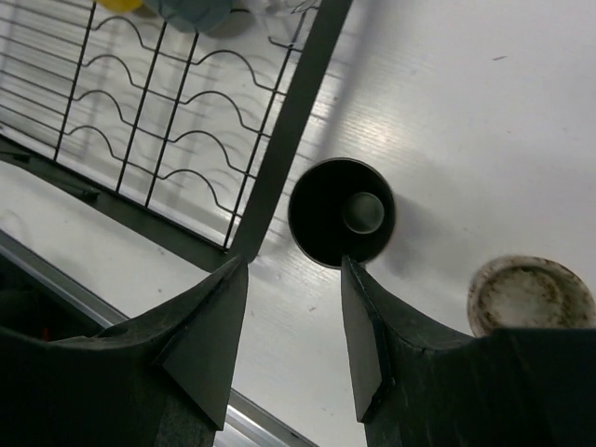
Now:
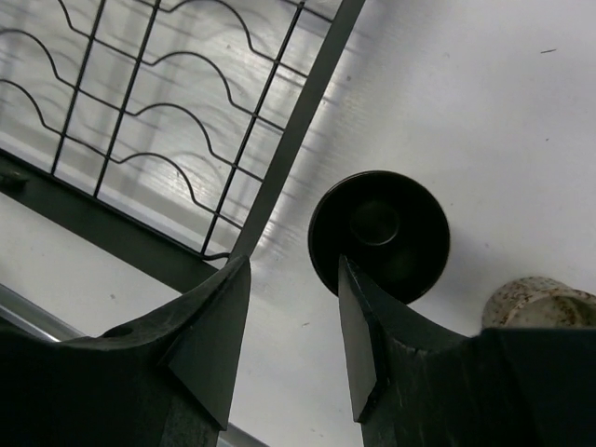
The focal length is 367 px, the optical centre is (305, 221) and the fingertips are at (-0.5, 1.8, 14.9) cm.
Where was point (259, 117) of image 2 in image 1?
[263, 134]
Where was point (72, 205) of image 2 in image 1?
[130, 212]
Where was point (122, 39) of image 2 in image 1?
[168, 89]
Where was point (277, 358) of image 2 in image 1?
[290, 341]
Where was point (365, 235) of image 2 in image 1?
[355, 224]
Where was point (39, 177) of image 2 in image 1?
[107, 193]
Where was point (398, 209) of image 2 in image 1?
[379, 201]
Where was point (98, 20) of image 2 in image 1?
[150, 76]
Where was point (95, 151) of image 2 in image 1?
[147, 172]
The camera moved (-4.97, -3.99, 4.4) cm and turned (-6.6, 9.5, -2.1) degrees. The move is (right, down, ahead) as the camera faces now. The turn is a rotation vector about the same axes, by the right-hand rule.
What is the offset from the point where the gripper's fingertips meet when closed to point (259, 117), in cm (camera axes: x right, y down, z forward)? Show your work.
Same point in image 1: (263, 134)
Lens distortion: small
Without the rotation = (263, 134) rotated by (6.6, -9.5, 2.1) degrees = (201, 81)
Shift in x = 201 − 259 = -58 px
Pixels from centre = 201 − 305 = -104 px
Depth = (focal length × move right − pixels from centre × move ahead) / shift = (367 × (-4.97) − (-104) × 4.4) / (-58) = (-1823.99 − (-457.6)) / (-58) = -1366.39 / (-58) = 23.6 cm
Right of the camera = (x − centre x) × depth / focal length = (259 − 305) × 23.6 / 367 = -3.0 cm
Down from the camera = (y − centre y) × depth / focal length = (117 − 221) × 23.6 / 367 = -6.7 cm
From the fingertips = (right, down, depth) − fingertips = (-3.0, -6.7, 23.6) − (-0.5, 1.8, 14.9) = (-2.5, -8.5, 8.7) cm
Would the fingertips close on that exact spot? no
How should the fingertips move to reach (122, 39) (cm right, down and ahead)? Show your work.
Same point in image 1: (168, 89)
Lens distortion: small
Without the rotation = (168, 89) rotated by (6.6, -9.5, 2.1) degrees = (90, 18)
Shift in x = 90 − 122 = -32 px
Pixels from centre = 90 − 305 = -215 px
Depth = (focal length × move right − pixels from centre × move ahead) / shift = (367 × (-4.97) − (-215) × 4.4) / (-32) = (-1823.99 − (-946)) / (-32) = -877.99 / (-32) = 27.4 cm
Right of the camera ≈ -13.9 cm
Down from the camera ≈ -13.8 cm
From the fingertips = (right, down, depth) − fingertips = (-13.9, -13.8, 27.4) − (-0.5, 1.8, 14.9) = (-13.4, -15.6, 12.5) cm
Would the fingertips close on that exact spot? no
